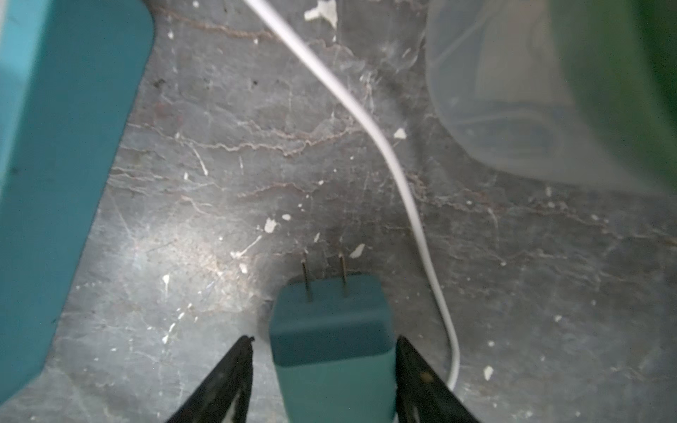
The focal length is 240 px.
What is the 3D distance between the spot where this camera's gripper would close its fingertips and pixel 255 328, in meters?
0.03

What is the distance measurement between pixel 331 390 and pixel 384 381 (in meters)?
0.02

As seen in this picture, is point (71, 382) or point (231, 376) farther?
point (71, 382)

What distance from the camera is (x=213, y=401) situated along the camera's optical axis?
61 millimetres

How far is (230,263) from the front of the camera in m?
0.10

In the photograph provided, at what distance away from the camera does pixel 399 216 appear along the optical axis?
0.309ft

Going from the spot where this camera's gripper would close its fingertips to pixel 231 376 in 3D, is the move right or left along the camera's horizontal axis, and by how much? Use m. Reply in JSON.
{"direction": "left", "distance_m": 0.028}

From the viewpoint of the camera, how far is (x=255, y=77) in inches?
3.25

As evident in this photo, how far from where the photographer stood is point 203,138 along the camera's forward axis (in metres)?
0.09

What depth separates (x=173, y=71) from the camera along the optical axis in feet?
0.27

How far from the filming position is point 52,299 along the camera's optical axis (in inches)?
3.58

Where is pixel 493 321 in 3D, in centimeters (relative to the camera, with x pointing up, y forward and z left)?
(-4.6, 10.5, -7.5)

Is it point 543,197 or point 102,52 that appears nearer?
point 102,52

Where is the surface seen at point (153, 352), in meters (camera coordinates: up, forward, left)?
(-0.058, 0.104, 0.076)

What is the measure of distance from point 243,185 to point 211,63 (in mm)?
40

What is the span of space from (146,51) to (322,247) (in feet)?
0.29

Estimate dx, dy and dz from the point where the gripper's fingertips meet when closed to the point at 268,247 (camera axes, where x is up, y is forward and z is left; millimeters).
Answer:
(37, 0, 24)

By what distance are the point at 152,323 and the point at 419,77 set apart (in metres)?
0.14

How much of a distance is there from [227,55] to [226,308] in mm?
91

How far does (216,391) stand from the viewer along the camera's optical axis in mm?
63

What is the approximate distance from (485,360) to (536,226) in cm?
6.1

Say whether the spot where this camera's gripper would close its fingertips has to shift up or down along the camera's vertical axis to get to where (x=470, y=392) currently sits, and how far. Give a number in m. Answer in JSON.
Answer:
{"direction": "down", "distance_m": 0.030}

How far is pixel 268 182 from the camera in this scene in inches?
3.55

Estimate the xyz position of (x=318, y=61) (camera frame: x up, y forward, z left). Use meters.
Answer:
(0.049, 0.082, 0.003)

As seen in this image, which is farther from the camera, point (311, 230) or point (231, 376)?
point (311, 230)
